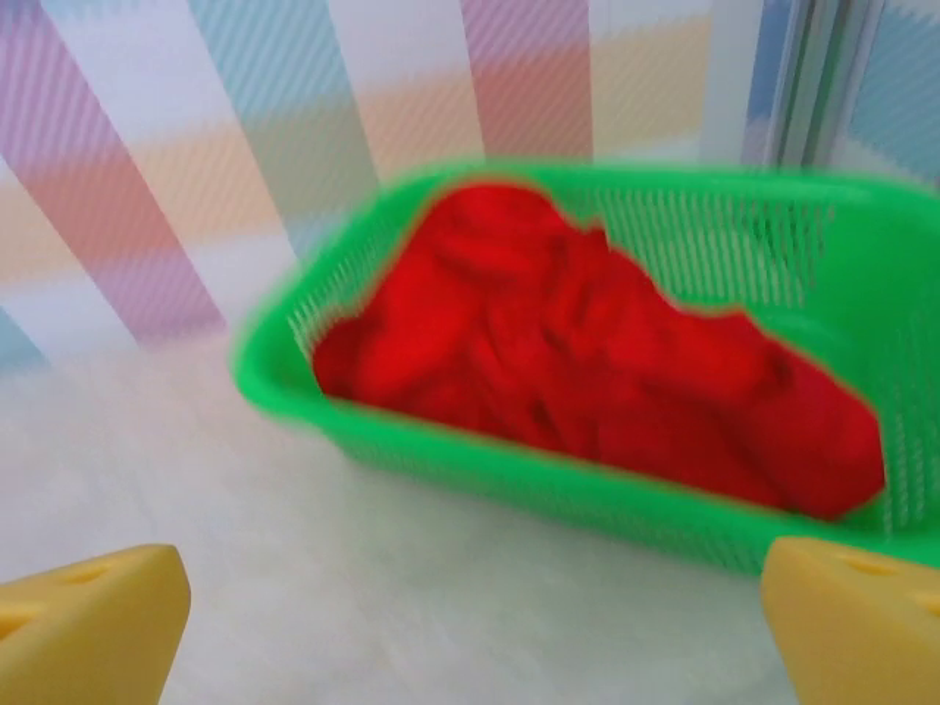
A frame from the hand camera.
Along the approach axis, how far is the red t-shirt at (588,354) ahead of the jaws, in centimetres? 19.4
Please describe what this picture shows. The picture shows a crumpled red cloth inside a green plastic basket on a pale surface, with a multicoloured striped background and two yellow gripper fingers in the lower corners.
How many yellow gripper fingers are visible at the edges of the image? Two gripper fingers
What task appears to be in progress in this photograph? Handling cloth in a basket
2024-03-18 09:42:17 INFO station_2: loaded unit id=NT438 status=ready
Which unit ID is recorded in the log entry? The recorded unit ID is NT438.
